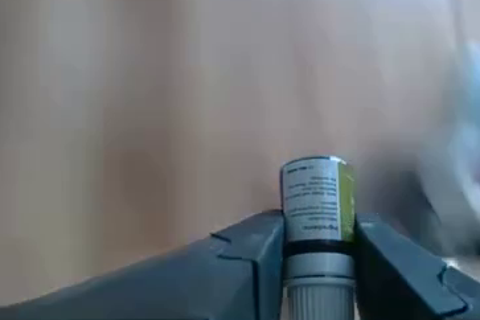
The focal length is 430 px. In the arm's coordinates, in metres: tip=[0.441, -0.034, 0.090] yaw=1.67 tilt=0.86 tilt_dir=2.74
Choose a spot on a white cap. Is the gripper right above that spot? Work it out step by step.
White cap: pixel (315, 263)
Spot straight below the gripper: (193, 270)
Error right in the image ~ -0.008 m (measured parallel to the ground, though from here the point appears right of the landing spot)
Error up in the image ~ -0.010 m
Image right, in the arm's axes = (cos(yaw), sin(yaw)) = (cos(1.67), sin(1.67)) = (-0.099, 0.995)
Image up, in the arm's axes = (-sin(yaw), cos(yaw)) = (-0.995, -0.099)
Move = error right * image right + error up * image up = -0.008 * (-0.099, 0.995) + (-0.010) * (-0.995, -0.099) = (0.011, -0.007) m
New position = tip + move = (0.441, -0.034) + (0.011, -0.007) = (0.452, -0.041) m
Length of the move = sqrt(0.011**2 + (-0.007)**2) = 0.013 m
Lined up (within 0.02 m)? 0.013 < 0.02, so yes
